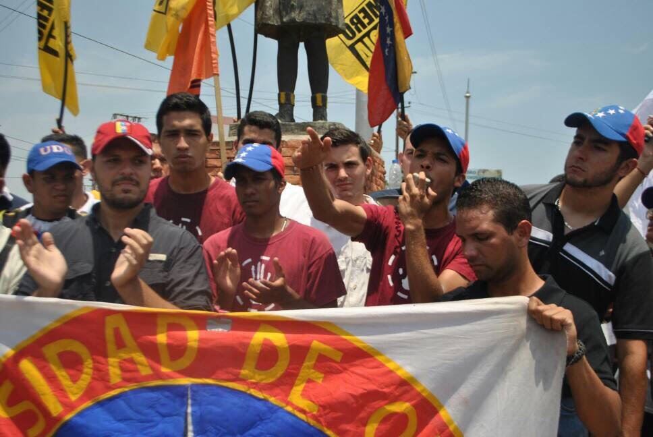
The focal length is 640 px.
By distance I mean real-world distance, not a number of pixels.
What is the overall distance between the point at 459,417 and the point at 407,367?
0.25 m

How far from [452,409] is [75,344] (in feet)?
4.52

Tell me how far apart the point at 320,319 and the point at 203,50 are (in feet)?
12.0

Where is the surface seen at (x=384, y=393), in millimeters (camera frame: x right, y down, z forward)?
(207, 628, 2289)

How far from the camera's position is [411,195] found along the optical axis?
2646 mm

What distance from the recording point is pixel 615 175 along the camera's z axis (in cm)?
284

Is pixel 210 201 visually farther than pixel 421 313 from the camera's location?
Yes

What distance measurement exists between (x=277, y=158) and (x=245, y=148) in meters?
0.17

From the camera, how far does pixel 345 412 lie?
2260 millimetres

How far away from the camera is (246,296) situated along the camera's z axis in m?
2.95

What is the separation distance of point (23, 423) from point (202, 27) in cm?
392

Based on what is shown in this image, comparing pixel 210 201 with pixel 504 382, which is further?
pixel 210 201

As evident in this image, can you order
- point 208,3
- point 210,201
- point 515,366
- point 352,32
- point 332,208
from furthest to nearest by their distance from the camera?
point 352,32, point 208,3, point 210,201, point 332,208, point 515,366

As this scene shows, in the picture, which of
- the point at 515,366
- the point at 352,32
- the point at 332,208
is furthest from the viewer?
the point at 352,32

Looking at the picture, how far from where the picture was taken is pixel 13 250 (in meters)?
2.68

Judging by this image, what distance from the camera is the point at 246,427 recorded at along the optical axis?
2.22 meters

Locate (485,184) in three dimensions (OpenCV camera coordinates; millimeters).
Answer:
(611, -131, 2451)

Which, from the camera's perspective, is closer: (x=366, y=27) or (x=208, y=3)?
(x=208, y=3)

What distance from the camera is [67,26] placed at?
5734mm

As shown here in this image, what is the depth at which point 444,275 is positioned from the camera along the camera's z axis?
8.87ft

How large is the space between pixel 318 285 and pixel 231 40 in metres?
4.54

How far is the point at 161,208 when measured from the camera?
3469 mm

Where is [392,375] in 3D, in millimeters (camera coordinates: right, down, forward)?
(240, 567, 2305)
